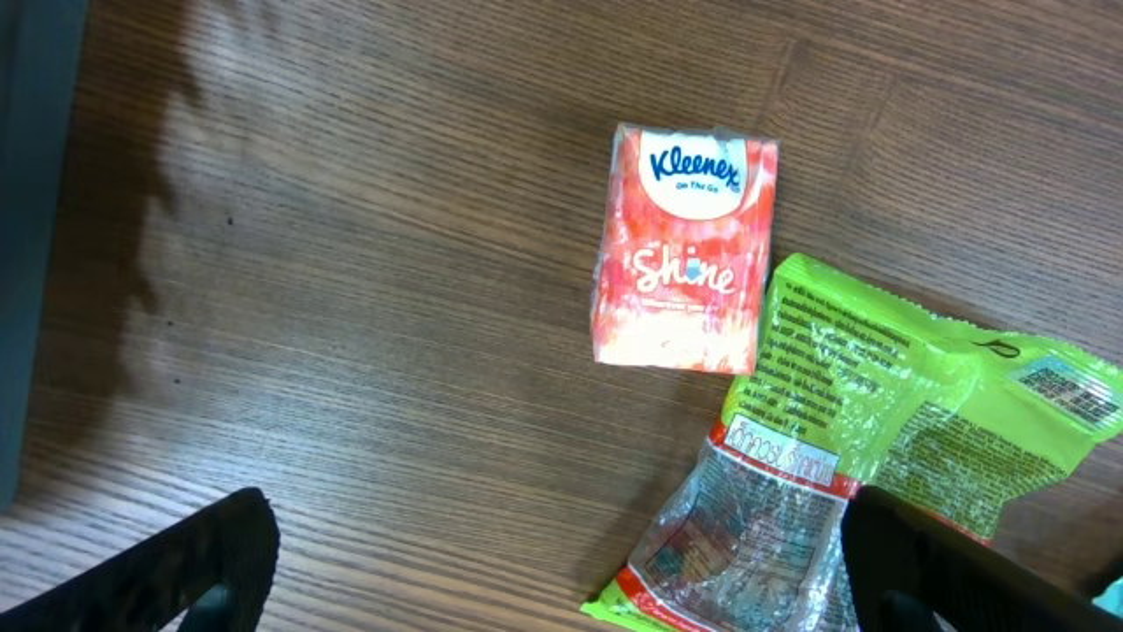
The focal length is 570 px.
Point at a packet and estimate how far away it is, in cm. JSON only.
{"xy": [692, 183], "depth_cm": 17.0}
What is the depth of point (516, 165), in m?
0.199
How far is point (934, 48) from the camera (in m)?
0.194
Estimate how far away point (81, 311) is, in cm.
20.8
